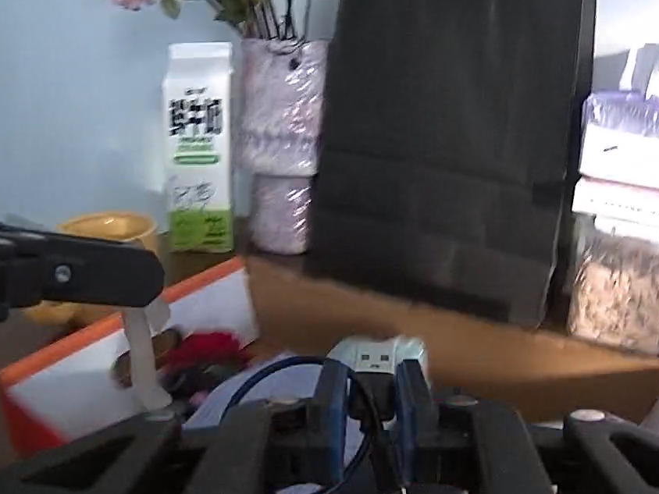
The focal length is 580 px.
The camera sees the milk carton at pixel [197, 84] at a depth of 23 in.
The scene depth at the black paper bag is 21 in.
In real life, the milk carton at pixel [197, 84] is about 9 in long.
